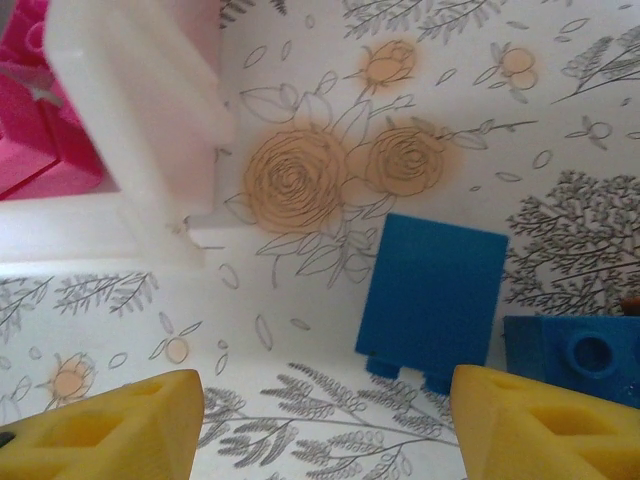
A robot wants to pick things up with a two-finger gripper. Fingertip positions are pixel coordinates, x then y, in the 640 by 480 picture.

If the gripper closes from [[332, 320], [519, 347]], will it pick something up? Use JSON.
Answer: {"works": false, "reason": "blocked"}

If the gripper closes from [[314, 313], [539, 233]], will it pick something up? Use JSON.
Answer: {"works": true}

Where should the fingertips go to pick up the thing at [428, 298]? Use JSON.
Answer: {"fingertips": [[409, 395], [444, 209]]}

